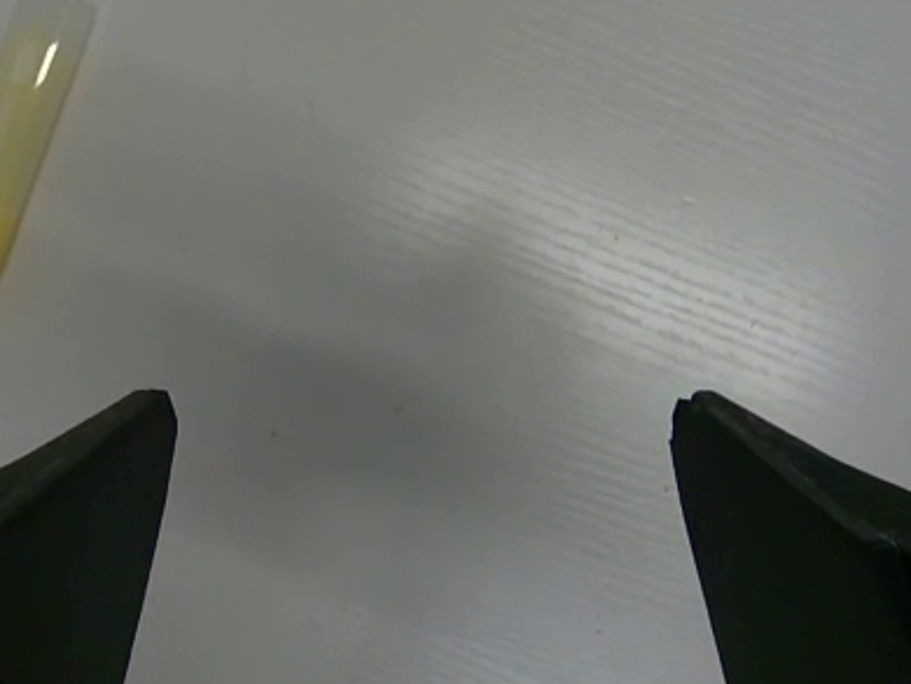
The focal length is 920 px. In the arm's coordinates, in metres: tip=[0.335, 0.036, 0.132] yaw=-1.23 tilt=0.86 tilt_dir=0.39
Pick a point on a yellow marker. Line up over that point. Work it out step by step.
Yellow marker: at (38, 57)
Where the gripper would land: (451, 348)
Offset right in the image ≈ -0.131 m
Offset up in the image ≈ 0.094 m
Image right, in the arm's axes = (cos(yaw), sin(yaw)) = (cos(-1.23), sin(-1.23)) = (0.334, -0.942)
Image up, in the arm's axes = (-sin(yaw), cos(yaw)) = (0.942, 0.334)
Move = offset right * image right + offset up * image up = -0.131 * (0.334, -0.942) + 0.094 * (0.942, 0.334) = (0.045, 0.155) m
Goal = tip + move = (0.335, 0.036) + (0.045, 0.155) = (0.380, 0.191) m
Length of the move = sqrt(0.045^2 + 0.155^2) = 0.161 m
Lined up to begin with (within 0.02 m)? 0.161 >= 0.02, so no
